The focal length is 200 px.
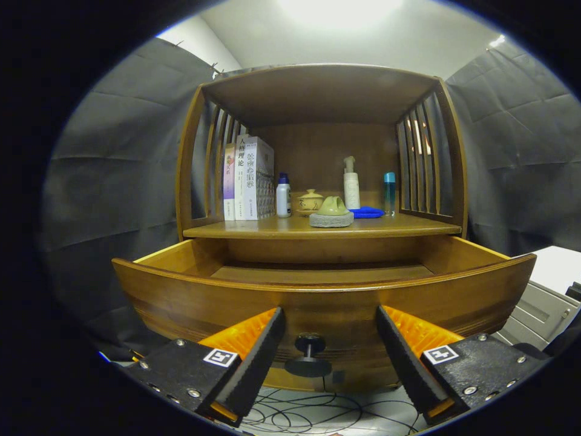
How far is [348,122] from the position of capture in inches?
23.37

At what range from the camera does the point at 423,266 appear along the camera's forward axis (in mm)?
363

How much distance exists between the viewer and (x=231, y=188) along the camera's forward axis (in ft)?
1.69

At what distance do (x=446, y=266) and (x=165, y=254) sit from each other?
0.50m

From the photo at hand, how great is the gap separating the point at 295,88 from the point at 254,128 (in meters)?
0.31

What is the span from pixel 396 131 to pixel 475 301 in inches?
25.96

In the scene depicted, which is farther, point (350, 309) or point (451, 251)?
point (451, 251)

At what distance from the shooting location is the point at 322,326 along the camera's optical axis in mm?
138

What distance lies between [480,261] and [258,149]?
56.1 cm

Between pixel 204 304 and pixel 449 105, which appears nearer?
pixel 204 304

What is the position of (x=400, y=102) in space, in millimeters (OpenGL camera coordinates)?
(274, 371, -386)

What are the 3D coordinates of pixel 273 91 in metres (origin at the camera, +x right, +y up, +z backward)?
(-0.061, 0.357, -0.396)

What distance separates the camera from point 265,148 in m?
0.55

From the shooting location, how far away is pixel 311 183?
0.65 m

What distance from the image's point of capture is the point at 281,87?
1.233 ft

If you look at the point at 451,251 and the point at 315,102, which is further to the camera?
the point at 315,102

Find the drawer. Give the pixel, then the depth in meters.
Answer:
(322, 290), 0.138 meters

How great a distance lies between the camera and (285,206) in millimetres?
546
